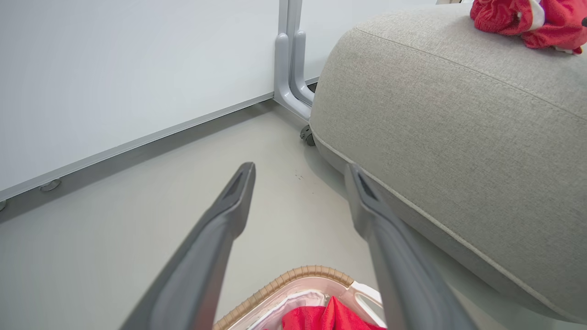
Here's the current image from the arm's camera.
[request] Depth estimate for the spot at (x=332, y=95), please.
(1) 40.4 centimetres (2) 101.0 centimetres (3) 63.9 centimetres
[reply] (1)
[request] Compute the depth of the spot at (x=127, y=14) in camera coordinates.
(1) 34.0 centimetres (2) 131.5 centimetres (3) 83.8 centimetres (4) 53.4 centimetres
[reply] (1)
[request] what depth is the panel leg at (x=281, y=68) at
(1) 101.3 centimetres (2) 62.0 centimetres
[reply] (2)
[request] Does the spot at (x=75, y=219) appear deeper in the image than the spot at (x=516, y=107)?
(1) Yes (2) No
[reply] (1)
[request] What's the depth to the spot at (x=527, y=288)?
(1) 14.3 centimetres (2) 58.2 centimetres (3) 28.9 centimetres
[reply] (3)
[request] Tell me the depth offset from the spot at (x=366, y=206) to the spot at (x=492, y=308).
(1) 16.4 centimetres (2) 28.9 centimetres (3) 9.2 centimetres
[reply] (2)
